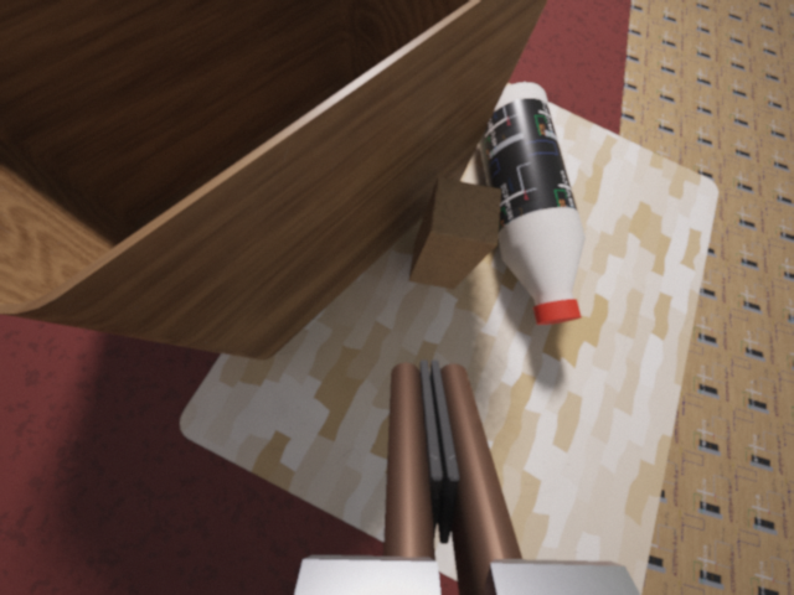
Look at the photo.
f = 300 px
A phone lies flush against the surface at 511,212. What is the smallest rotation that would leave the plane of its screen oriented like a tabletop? about 63 deg
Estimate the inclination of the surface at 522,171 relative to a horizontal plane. about 35 deg
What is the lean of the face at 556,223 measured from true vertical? about 81 deg
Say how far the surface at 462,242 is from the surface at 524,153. about 11 cm
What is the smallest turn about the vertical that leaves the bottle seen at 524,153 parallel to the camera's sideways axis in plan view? about 84 deg
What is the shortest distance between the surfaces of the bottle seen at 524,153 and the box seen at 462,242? about 3 cm
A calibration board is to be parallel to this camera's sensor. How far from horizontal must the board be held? about 16 deg
